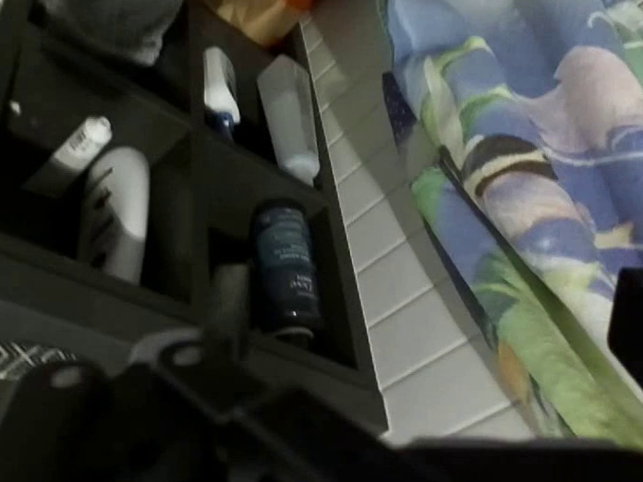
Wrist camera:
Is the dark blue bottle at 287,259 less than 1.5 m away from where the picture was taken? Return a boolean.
True

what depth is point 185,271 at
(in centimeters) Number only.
64.7

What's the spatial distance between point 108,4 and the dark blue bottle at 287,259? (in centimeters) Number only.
35.5

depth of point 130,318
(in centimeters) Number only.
51.5

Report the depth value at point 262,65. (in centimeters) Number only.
100.5

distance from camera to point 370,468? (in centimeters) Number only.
8.3

